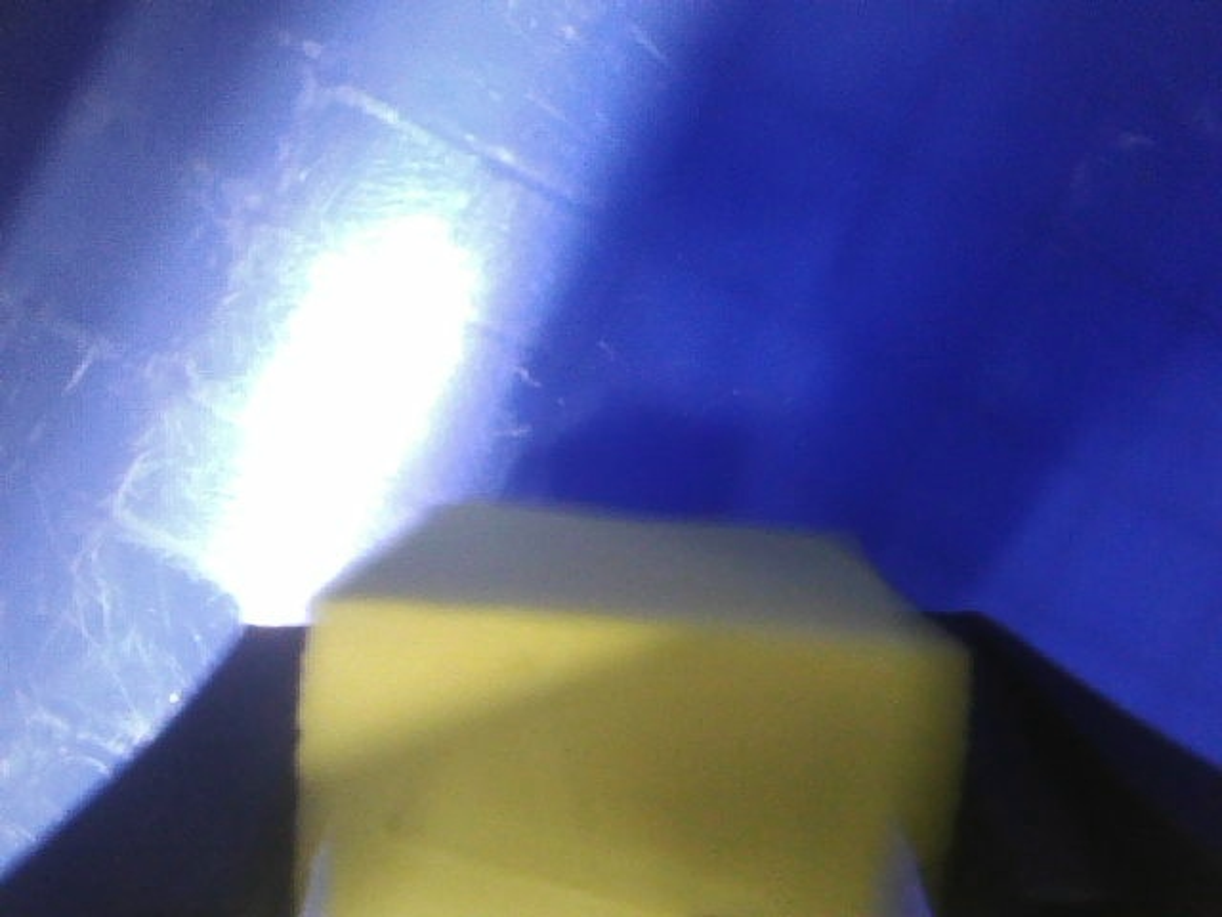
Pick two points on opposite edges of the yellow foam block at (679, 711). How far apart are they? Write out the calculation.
Physical size ≈ 5.7 cm
Edges: (300, 711), (963, 711)
Apparent size = 963 - 300 = 663 px
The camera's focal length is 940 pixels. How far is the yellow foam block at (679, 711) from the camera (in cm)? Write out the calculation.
Distance from the camera = focal length × physical size / apparent size = 940 × 5.7 / 663 = 8.1 cm
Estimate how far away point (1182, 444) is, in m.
0.170
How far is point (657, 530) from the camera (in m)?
0.139
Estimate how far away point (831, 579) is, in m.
0.100
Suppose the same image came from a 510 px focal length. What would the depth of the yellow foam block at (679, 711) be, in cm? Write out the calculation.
Distance from the camera = focal length × physical size / apparent size = 510 × 5.7 / 663 = 4.4 cm
